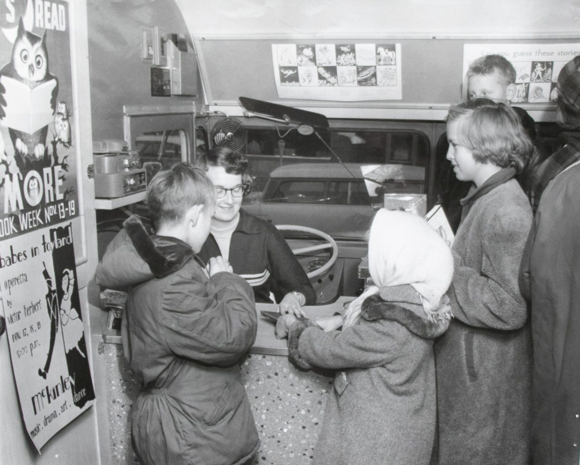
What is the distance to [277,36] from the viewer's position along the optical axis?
3400 millimetres

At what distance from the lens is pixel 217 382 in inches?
79.6

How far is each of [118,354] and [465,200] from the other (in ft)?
4.98

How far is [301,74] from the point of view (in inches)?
141

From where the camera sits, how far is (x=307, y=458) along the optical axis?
2.35m

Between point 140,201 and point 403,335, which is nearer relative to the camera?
point 403,335

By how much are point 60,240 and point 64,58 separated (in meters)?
0.65

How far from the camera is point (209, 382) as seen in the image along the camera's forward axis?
2.00 meters

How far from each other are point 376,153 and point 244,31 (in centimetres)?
112

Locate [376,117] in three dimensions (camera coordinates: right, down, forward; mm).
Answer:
(528, -706, 3678)

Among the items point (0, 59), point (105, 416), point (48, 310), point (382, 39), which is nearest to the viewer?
point (0, 59)

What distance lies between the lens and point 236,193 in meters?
2.71

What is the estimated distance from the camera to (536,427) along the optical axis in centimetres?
194

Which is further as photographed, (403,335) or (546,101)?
(546,101)

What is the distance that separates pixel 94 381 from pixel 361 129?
2226 mm

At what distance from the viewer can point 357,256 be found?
12.8 feet

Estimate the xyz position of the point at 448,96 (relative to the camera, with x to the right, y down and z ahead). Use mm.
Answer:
(935, -800, 3539)

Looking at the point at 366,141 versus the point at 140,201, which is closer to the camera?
the point at 140,201

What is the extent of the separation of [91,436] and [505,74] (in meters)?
2.45

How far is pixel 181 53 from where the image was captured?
3357 mm

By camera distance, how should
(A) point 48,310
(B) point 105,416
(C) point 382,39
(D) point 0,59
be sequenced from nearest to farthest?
(D) point 0,59, (A) point 48,310, (B) point 105,416, (C) point 382,39

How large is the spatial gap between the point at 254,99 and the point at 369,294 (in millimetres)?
1883

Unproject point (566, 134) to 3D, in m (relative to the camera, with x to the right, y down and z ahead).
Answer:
(1.06, -0.37, 2.30)
